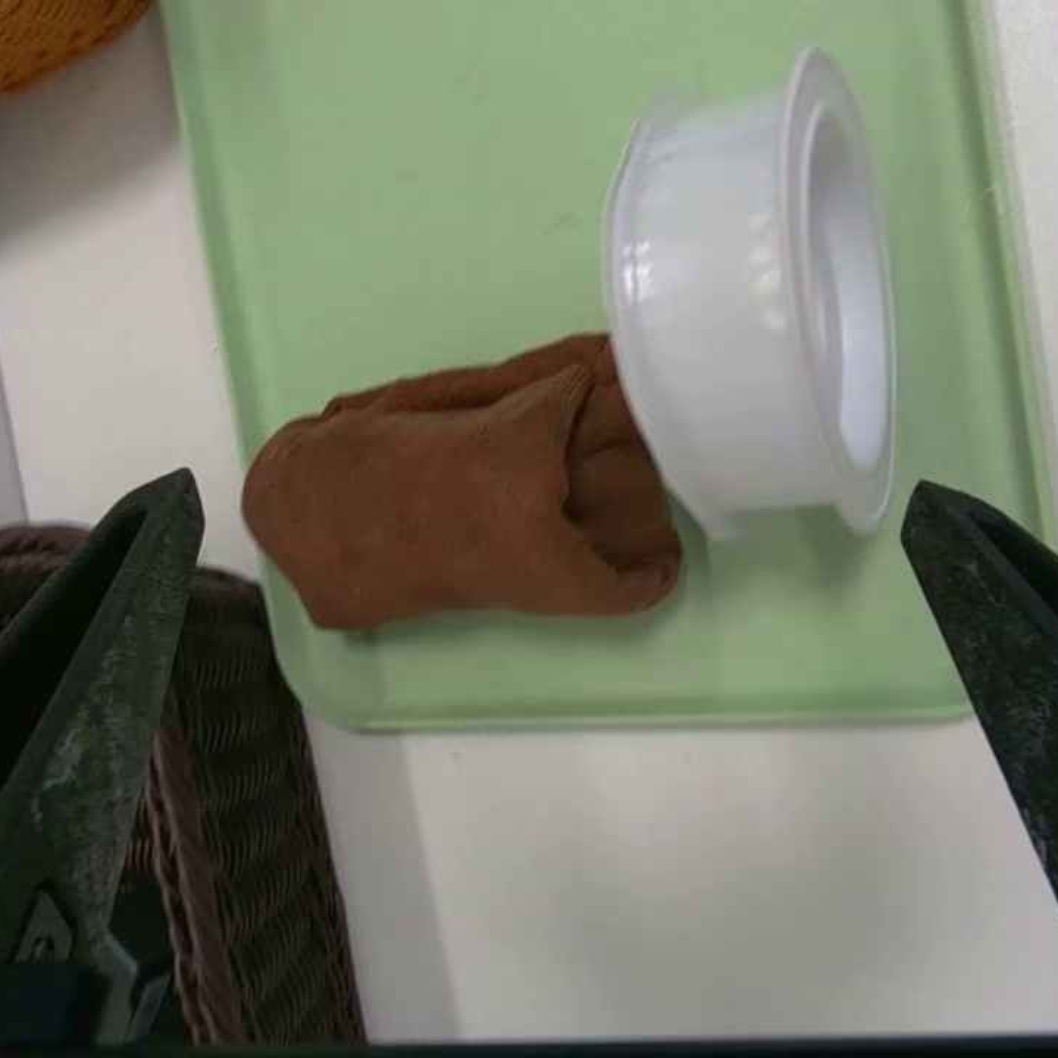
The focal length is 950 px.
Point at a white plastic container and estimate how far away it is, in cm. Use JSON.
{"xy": [747, 247], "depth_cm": 17.3}
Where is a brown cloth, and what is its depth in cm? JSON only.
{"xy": [460, 494], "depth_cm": 24.8}
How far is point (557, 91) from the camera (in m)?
0.29
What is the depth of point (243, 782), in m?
0.33
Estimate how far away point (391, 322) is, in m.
0.33
